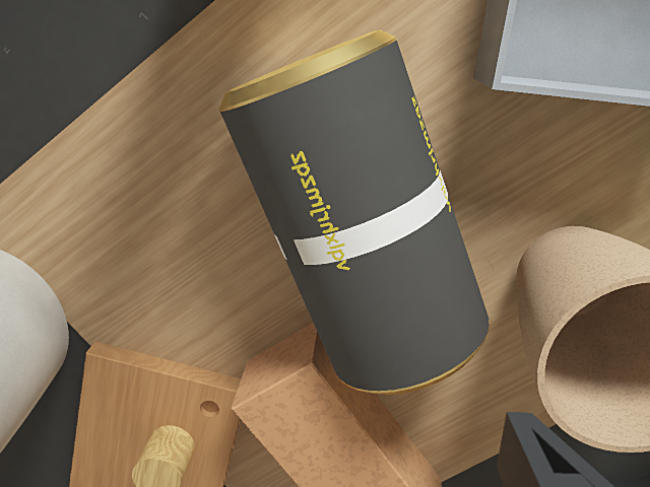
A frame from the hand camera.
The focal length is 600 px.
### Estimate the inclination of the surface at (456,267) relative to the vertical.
33 degrees

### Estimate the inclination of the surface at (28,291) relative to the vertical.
5 degrees

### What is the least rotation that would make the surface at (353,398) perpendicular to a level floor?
0 degrees

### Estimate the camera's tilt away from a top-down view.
21 degrees

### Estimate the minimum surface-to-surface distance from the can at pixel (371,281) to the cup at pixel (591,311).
0.4 inches

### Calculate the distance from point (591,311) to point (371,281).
4.9 inches

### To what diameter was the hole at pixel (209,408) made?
0.4 inches

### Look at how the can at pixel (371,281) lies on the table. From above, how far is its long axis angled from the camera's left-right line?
69 degrees

